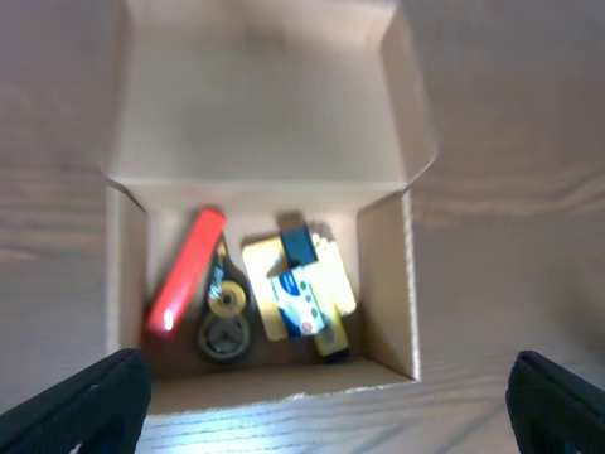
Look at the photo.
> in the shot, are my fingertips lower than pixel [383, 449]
no
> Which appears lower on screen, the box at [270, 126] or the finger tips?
the finger tips
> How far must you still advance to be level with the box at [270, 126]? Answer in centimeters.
21.2 cm
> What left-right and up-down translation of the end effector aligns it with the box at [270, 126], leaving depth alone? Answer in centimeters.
left by 3.8 cm / up by 1.1 cm
